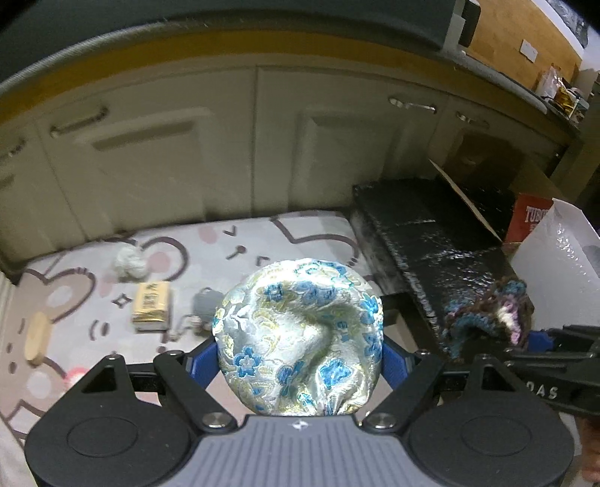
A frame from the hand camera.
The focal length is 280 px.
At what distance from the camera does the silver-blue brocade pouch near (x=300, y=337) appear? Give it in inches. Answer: Depth: 4.7 in.
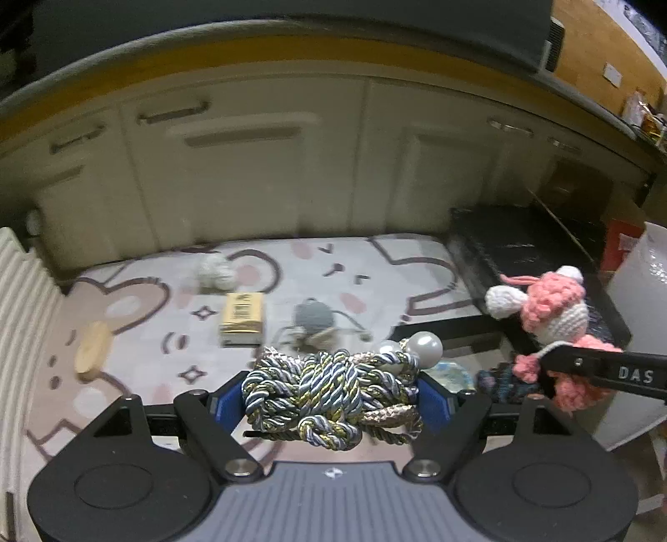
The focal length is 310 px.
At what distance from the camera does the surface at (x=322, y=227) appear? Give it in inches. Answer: Depth: 21.0 in.
